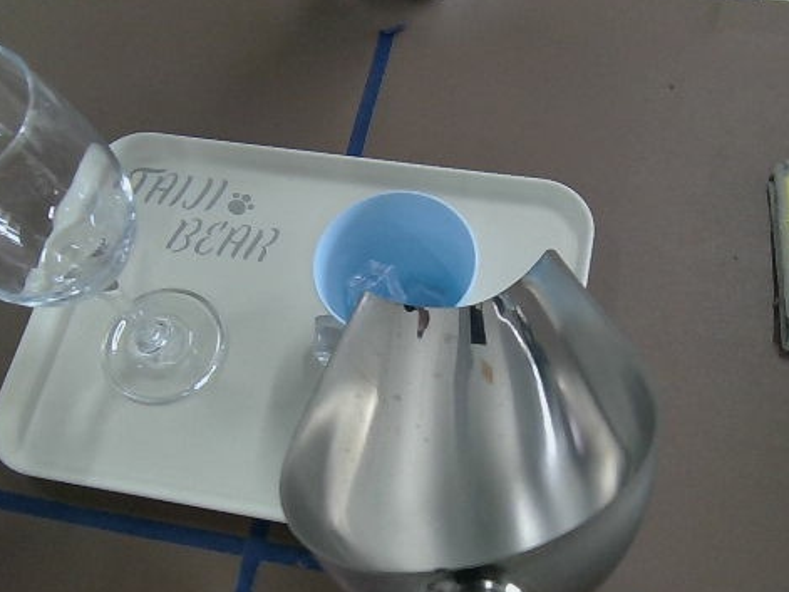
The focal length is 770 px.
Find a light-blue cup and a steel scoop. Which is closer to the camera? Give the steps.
Light-blue cup: at (401, 245), depth: about 39.1 cm
Steel scoop: at (468, 480), depth: about 15.6 cm
Comparison: 15.6 < 39.1
Closer to the camera: steel scoop
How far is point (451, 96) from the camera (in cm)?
49.6
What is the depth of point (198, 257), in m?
0.467
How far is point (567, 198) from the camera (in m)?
0.452
